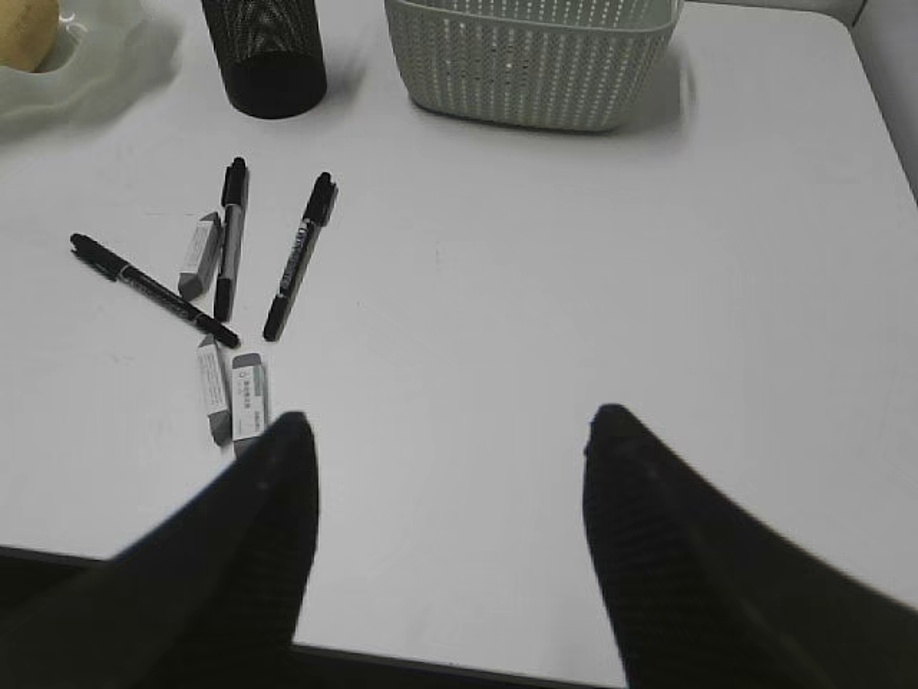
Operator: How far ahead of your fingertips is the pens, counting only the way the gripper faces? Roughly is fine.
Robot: 30cm.
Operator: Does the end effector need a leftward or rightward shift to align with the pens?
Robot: Left.
